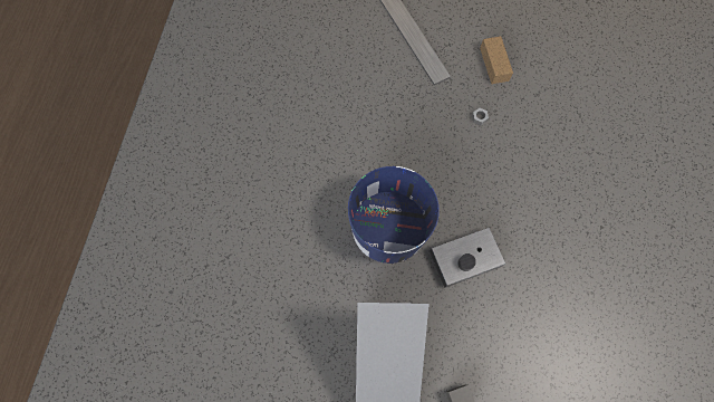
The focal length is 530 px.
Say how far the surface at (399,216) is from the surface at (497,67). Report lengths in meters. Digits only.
0.249
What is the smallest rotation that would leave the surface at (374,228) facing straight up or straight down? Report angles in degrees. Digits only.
0
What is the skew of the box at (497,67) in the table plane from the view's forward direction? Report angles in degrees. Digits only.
12
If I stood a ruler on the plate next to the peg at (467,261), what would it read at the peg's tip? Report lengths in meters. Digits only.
0.013
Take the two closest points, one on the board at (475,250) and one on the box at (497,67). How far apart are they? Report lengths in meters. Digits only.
0.215
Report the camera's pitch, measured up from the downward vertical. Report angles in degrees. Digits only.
19
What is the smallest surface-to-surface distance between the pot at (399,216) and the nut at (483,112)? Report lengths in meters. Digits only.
0.140
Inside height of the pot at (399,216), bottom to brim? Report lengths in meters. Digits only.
0.074
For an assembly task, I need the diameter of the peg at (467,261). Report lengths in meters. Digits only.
0.019
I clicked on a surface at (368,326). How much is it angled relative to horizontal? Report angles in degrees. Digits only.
45
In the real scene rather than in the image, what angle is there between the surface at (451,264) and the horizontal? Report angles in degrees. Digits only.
0
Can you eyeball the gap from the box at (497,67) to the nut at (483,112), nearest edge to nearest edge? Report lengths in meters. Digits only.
0.048
